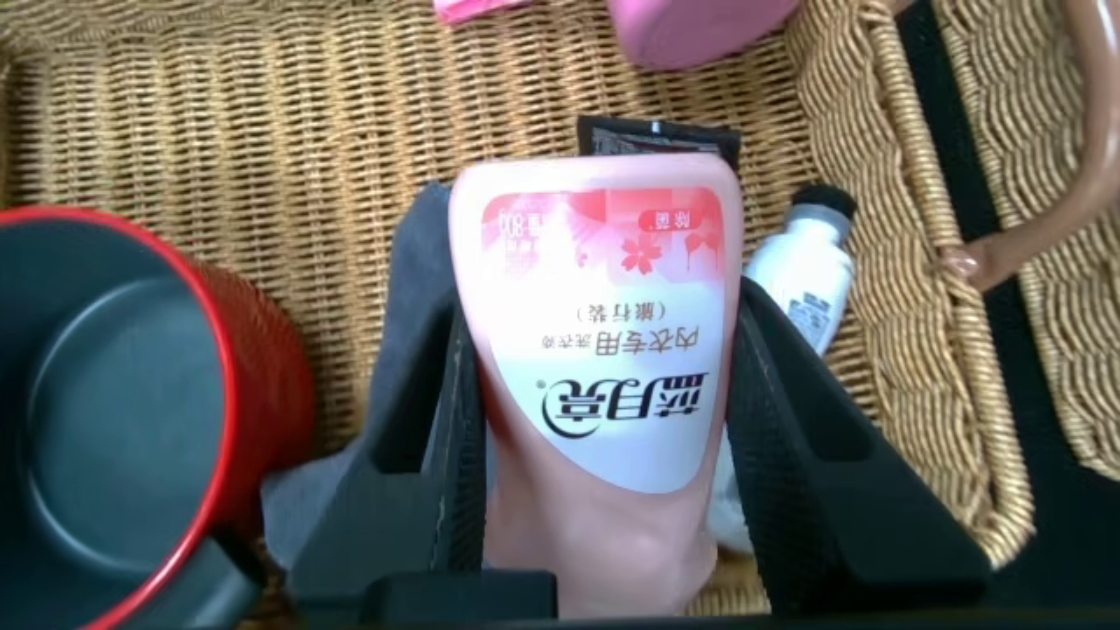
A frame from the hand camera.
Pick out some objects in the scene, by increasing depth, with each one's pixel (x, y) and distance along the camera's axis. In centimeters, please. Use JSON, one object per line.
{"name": "gray cloth", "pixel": [294, 501], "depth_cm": 19.5}
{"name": "white bottle", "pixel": [805, 270], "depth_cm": 21.9}
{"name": "wicker basket", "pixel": [1021, 79], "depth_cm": 24.5}
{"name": "red mug", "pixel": [149, 392], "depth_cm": 25.6}
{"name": "wicker basket", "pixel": [284, 146], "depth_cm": 27.5}

